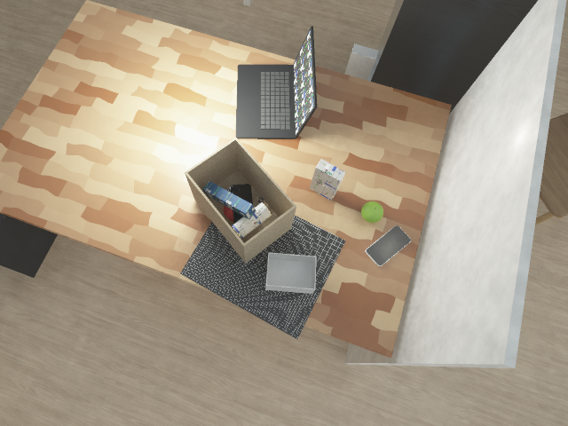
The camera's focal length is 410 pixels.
Q: How far is the laptop at column 277, row 97 from where the picture was taken? (Unit: centimeters)
A: 160 cm.
Q: I'd like to know the distance between the laptop at column 277, row 97 and the box at column 327, row 179. (Unit: centimeters)
A: 45 cm.
Q: What's the distance to the phone at column 388, row 246 from the camera position? (Unit: centimeters)
A: 143 cm.
